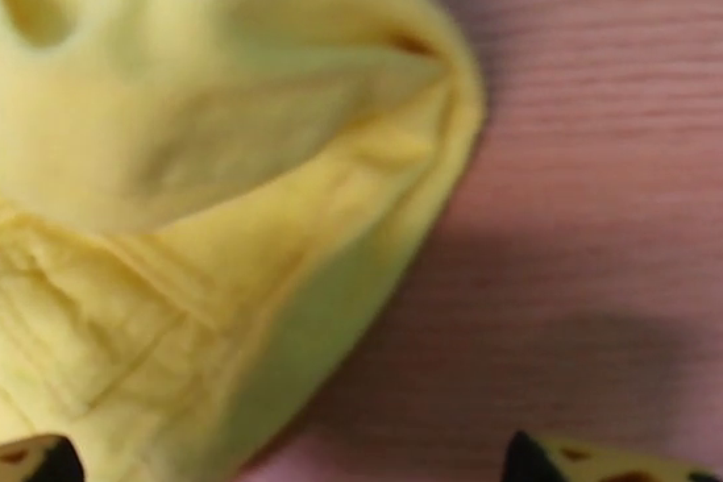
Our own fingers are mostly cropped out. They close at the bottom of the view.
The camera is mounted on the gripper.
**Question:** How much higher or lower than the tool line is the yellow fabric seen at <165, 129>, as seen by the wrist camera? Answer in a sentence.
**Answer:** To line the gripper up with the yellow fabric seen at <165, 129> in its own frame, it must move 5.7cm up.

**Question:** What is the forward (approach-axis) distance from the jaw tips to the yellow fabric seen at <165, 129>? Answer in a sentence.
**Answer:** For the fingertips to be even with the yellow fabric seen at <165, 129>, the arm must advance 1.6cm.

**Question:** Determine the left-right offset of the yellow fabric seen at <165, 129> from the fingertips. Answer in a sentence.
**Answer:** With respect to the gripper tips, the lateral displacement of the yellow fabric seen at <165, 129> is 2.1cm to the left.

